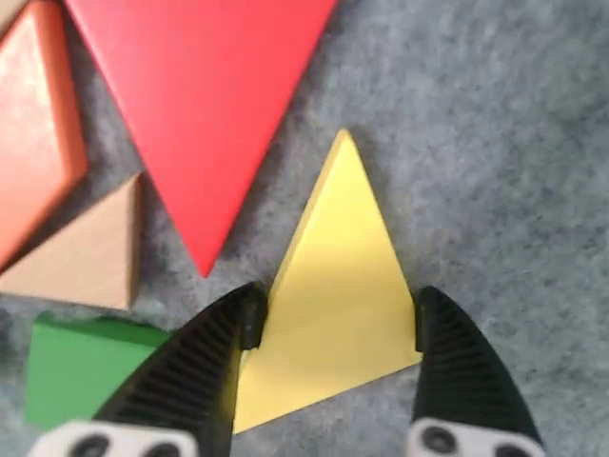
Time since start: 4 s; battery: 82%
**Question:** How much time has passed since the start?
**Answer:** 4 s

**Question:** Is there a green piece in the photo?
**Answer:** Yes, there is a green piece at the lower left.

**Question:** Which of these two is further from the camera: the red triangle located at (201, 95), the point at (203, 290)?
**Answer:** point at (203, 290)

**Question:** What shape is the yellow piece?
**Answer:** The yellow piece is a triangle.

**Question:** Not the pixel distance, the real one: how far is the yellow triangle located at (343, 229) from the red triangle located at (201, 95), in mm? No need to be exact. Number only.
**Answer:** 44

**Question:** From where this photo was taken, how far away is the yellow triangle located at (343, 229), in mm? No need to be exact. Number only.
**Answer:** 104

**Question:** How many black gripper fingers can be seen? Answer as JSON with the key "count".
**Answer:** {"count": 2}

